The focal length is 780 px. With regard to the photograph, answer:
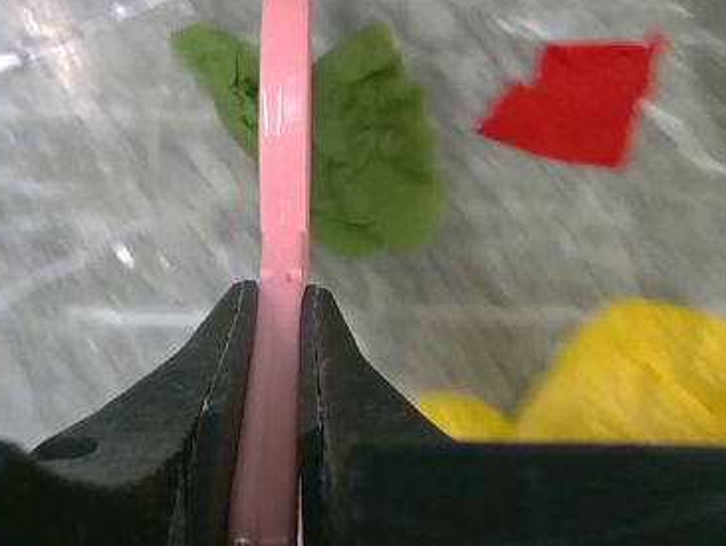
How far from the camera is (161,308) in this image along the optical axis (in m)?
0.304

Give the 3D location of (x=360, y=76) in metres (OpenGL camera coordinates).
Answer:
(-0.001, 0.072, -0.283)

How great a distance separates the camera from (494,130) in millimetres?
299

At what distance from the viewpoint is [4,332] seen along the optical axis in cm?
30.2

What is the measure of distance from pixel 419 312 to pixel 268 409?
208 mm

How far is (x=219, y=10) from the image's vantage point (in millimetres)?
282

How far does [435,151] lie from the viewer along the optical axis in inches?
11.77

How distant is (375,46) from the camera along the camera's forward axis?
28.3cm

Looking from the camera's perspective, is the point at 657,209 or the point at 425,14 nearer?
the point at 425,14

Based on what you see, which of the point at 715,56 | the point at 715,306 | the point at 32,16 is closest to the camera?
the point at 32,16

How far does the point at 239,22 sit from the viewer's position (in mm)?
284

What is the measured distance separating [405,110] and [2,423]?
7.99 inches

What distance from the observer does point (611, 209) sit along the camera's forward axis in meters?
0.309

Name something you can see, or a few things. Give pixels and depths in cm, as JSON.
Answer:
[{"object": "thin pink blade", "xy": [286, 114], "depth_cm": 14.2}]

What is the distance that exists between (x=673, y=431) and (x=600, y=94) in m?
0.127

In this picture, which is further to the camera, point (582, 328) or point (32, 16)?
point (582, 328)

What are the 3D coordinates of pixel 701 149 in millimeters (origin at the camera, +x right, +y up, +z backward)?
(130, 48, -306)

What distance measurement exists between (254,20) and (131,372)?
14.5cm
